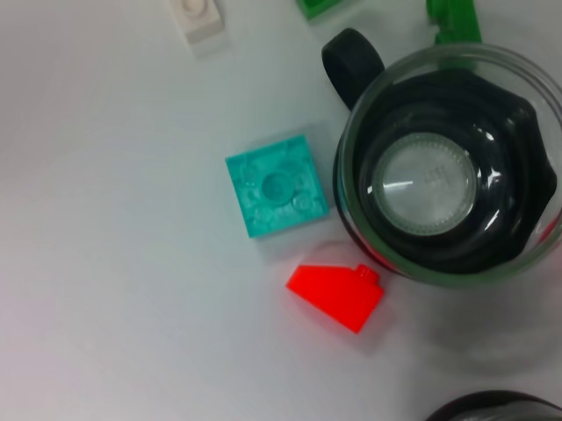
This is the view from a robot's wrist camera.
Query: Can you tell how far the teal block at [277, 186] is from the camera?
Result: 209 mm
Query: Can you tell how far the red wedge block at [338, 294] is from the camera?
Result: 204 mm
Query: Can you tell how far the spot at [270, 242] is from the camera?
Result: 212 mm
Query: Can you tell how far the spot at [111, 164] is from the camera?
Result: 213 mm
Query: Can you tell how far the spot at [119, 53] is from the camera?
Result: 216 mm
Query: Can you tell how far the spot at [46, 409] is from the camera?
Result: 207 mm
